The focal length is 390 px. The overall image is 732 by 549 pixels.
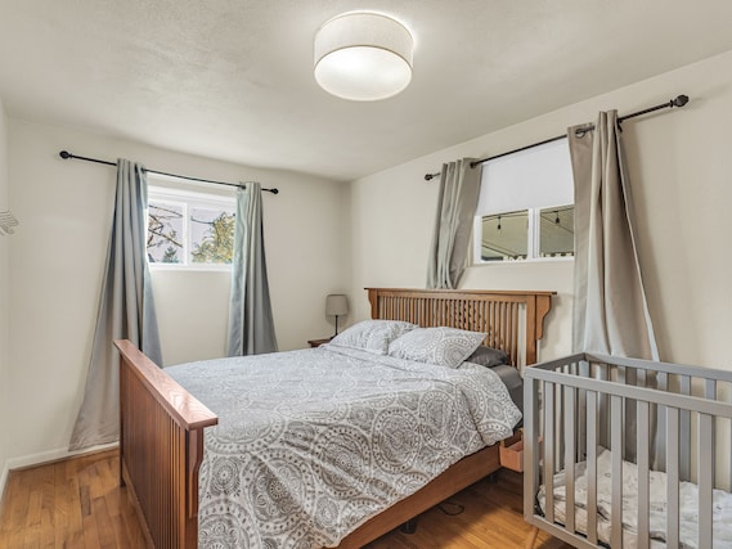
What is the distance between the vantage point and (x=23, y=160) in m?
2.67

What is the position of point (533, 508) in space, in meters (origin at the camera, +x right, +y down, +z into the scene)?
(0.80, 1.12, 1.90)

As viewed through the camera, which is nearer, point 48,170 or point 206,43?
point 206,43

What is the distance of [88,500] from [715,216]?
3.79 metres

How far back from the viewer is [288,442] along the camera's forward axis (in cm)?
157

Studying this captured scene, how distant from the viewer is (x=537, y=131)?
2759 mm

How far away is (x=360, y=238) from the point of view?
429cm

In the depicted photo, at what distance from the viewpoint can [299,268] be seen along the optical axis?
13.5 feet

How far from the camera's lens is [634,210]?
229 cm

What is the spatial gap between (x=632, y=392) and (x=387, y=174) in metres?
2.92

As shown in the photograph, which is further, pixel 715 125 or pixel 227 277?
pixel 227 277

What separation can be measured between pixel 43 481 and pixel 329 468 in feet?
7.21

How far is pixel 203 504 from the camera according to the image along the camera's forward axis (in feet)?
4.37

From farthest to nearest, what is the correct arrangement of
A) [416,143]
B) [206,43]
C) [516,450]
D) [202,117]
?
[416,143]
[202,117]
[516,450]
[206,43]

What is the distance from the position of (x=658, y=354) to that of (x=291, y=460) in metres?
1.98

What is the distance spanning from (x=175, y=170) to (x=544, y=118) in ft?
9.69

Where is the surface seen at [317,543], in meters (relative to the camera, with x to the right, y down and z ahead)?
(-0.20, 1.06, 1.54)

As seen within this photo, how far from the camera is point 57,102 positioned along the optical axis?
2.39m

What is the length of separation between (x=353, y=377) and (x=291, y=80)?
1758 millimetres

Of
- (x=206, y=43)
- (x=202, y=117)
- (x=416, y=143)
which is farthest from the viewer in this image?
(x=416, y=143)

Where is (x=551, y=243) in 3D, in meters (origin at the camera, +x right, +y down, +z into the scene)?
(1.28, -0.22, 2.76)

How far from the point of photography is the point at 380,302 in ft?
12.9

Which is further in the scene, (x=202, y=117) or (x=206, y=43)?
(x=202, y=117)
